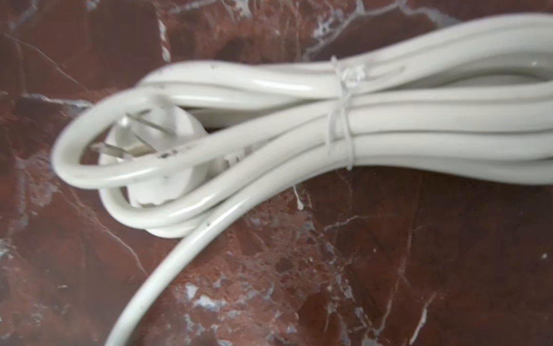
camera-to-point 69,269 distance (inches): 6.1
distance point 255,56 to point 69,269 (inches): 5.0
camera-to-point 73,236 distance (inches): 6.2
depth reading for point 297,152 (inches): 4.2
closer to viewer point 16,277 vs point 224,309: point 224,309
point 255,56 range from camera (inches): 5.7
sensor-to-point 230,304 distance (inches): 5.3
